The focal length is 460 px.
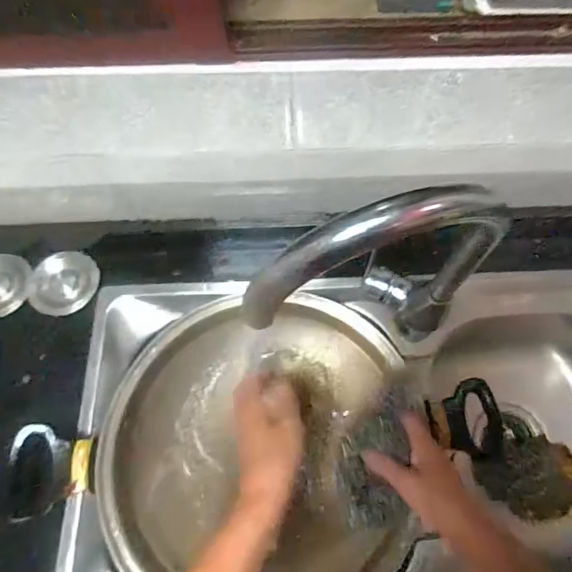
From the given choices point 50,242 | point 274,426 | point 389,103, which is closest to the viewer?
point 274,426

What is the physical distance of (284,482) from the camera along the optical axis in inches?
15.08

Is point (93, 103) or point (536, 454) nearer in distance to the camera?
point (93, 103)

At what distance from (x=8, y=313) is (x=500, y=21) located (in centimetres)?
69.9

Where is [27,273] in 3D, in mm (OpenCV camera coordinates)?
(-325, -18, 623)

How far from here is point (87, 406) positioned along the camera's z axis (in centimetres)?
57.0

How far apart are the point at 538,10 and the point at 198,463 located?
68.4 centimetres

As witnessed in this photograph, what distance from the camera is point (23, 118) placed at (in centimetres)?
49.2

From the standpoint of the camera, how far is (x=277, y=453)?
39.1 cm

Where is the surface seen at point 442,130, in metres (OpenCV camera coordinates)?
(0.165, -0.163, 0.457)

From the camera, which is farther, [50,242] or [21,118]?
[50,242]

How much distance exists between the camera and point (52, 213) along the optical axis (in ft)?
2.00

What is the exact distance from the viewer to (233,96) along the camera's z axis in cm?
48.3

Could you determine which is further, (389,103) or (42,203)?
(42,203)

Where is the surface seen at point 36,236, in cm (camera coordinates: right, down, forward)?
(-31.3, -6.5, 61.8)

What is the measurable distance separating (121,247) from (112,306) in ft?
0.26

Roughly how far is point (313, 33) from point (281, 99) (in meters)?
0.15

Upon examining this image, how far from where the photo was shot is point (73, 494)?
0.52 meters

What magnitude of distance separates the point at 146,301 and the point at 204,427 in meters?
0.18

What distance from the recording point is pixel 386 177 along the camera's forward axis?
18.49 inches

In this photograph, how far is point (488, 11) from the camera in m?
0.50

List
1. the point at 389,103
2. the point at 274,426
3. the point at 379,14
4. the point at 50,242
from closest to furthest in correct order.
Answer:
the point at 274,426
the point at 389,103
the point at 379,14
the point at 50,242

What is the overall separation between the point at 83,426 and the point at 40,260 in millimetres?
219
